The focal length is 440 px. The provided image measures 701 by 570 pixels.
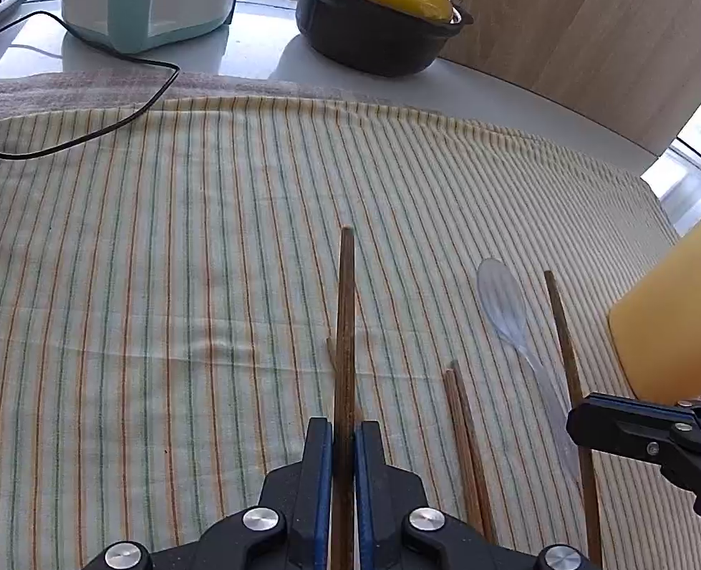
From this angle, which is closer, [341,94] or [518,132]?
[341,94]

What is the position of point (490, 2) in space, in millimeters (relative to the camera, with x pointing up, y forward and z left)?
(342, 433, -168)

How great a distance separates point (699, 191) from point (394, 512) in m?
1.024

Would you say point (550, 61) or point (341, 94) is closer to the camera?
point (341, 94)

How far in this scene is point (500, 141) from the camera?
38.1cm

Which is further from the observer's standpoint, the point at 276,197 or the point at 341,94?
the point at 341,94

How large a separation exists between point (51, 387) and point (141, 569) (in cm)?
12.1

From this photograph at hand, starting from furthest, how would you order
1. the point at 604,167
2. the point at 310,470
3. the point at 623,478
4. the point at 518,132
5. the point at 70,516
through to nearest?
the point at 604,167 → the point at 518,132 → the point at 623,478 → the point at 70,516 → the point at 310,470

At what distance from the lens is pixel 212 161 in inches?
9.65

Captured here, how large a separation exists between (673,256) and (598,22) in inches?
16.81

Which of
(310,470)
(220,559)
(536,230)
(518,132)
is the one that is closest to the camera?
(220,559)

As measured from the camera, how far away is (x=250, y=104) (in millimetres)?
286

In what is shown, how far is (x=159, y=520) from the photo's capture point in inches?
5.23

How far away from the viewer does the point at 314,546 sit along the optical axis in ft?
0.230

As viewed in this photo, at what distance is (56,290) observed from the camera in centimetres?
16.8

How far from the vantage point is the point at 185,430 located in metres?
0.157

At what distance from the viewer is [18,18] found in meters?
0.293

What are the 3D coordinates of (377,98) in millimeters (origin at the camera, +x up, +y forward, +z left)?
(162, 360, -24)

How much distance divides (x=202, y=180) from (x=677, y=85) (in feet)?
2.549

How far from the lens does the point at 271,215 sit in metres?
0.236

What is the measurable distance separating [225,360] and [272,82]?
238 millimetres

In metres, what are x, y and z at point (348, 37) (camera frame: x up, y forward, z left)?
(0.224, 0.355, 0.001)

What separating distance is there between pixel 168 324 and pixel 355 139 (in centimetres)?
19.1
